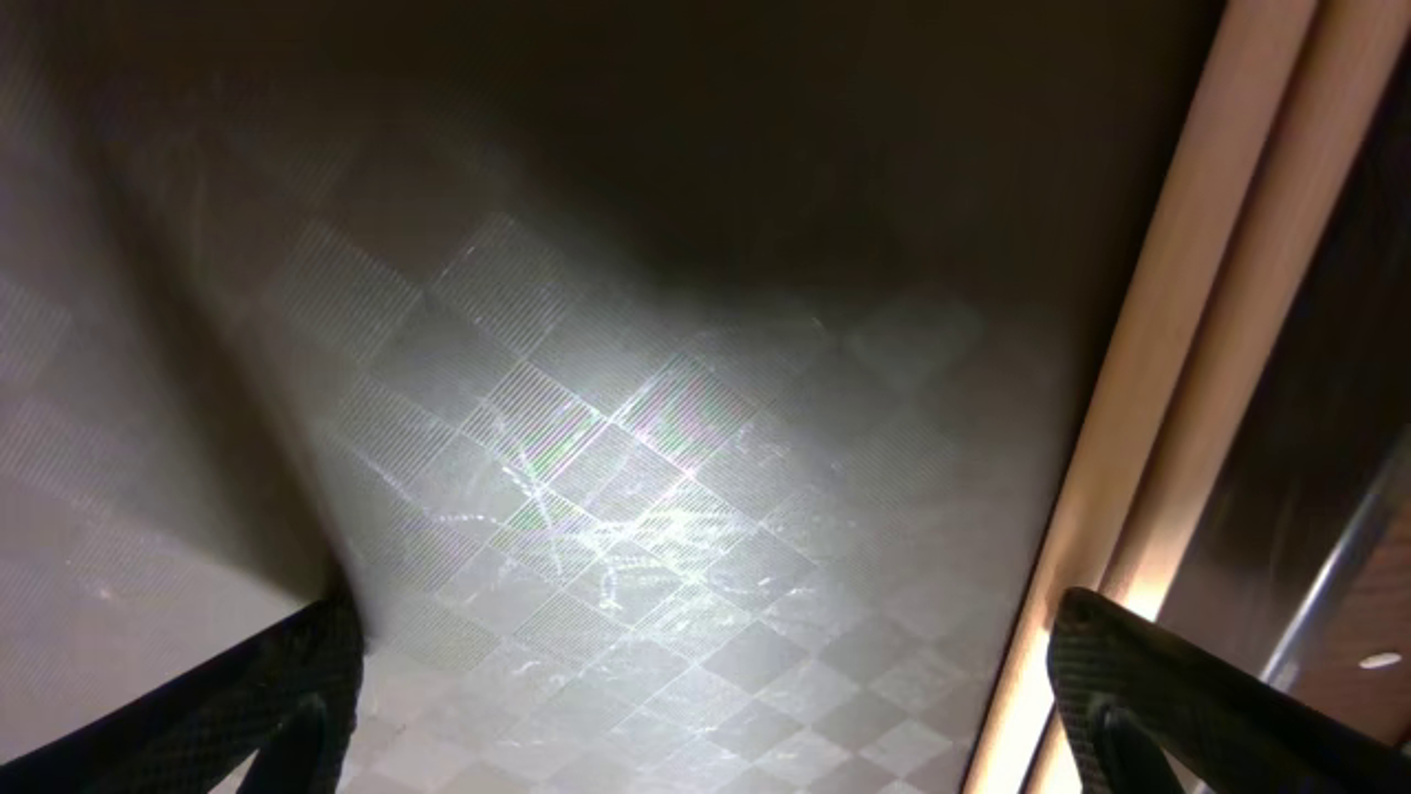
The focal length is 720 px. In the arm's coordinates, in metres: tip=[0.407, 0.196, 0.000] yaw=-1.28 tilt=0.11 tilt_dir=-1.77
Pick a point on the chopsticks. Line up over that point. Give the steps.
Chopsticks: at (1167, 378)
Spot straight below the gripper: (692, 610)
Gap right in the picture ≈ 0.058 m
Gap up in the picture ≈ 0.037 m
Picture right, in the arm's axes = (cos(yaw), sin(yaw)) = (cos(-1.28), sin(-1.28)) = (0.287, -0.958)
Picture up, in the arm's axes = (-sin(yaw), cos(yaw)) = (0.958, 0.287)
Move = gap right × picture right + gap up × picture up = 0.058 × (0.287, -0.958) + 0.037 × (0.958, 0.287) = (0.052, -0.045) m
New position = tip + move = (0.407, 0.196) + (0.052, -0.045) = (0.459, 0.151) m
Length of the move = √(0.052² + (-0.045)²) = 0.069 m
Lined up before the move (within 0.02 m)? 0.069 ≥ 0.02, so no
